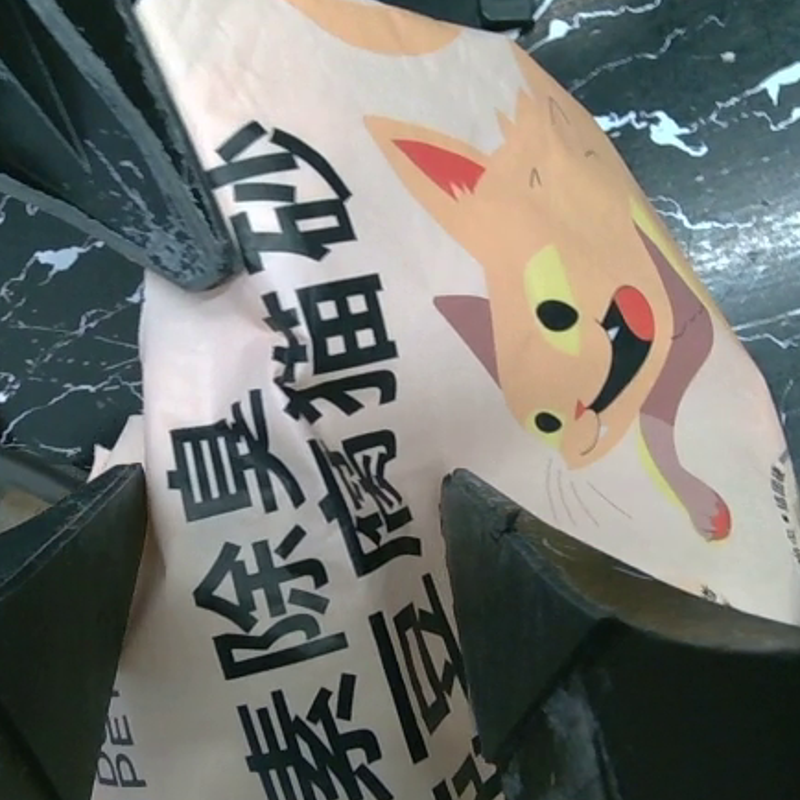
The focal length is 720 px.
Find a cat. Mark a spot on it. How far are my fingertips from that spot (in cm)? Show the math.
Where the fingertips would meet: at (292, 489), depth ≈ 14.9 cm
Cat: at (590, 329), depth ≈ 16.8 cm
Forward = object depth - fingertip depth = 16.8 - 14.9 = 1.9 cm
Right of the fingertips ≈ 7.0 cm
Down from the fingertips ≈ -3.5 cm
Straight-line distance = √(forward² + right² + down²) = √(1.9² + 7.0² + (-3.5)²) = 8.1 cm
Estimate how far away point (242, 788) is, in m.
0.127
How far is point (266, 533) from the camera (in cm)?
12.9
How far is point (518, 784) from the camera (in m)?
0.099
